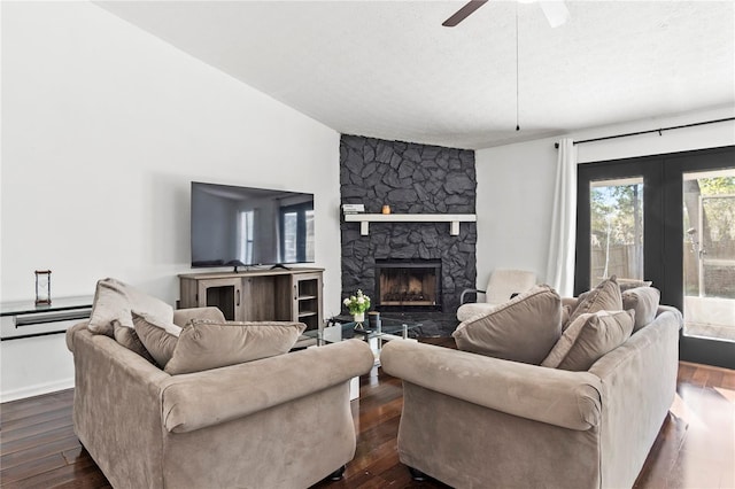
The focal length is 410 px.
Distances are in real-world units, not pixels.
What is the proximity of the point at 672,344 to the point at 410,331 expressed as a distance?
2618 mm

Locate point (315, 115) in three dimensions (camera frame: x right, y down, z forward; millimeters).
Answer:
(-636, -1573, 5020)

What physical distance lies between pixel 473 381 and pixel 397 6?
2.43m

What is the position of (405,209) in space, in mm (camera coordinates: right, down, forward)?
(517, -470, 5535)

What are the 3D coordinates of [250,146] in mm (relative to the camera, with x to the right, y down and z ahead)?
(-1293, -1089, 4574)

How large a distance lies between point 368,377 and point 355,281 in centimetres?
207

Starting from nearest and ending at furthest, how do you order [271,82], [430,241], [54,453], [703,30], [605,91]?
1. [54,453]
2. [703,30]
3. [605,91]
4. [271,82]
5. [430,241]

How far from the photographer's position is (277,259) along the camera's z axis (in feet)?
14.9

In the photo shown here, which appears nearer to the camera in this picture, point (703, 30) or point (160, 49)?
point (703, 30)

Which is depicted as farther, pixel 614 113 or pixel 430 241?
pixel 430 241

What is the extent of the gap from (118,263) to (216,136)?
158cm

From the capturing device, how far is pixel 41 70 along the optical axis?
3215 millimetres

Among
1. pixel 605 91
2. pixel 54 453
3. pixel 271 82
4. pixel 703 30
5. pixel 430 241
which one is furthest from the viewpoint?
pixel 430 241

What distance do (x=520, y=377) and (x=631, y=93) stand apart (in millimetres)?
3328

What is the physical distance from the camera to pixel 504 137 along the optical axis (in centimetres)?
514

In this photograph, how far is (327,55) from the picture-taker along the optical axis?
3576 millimetres

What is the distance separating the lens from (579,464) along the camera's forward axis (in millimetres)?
1423

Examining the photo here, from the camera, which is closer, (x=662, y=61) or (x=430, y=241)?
(x=662, y=61)

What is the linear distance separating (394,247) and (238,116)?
8.20 feet

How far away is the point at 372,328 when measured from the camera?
358cm

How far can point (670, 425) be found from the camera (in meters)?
2.57

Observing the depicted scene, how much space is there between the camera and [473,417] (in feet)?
5.62

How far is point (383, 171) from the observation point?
18.1 feet
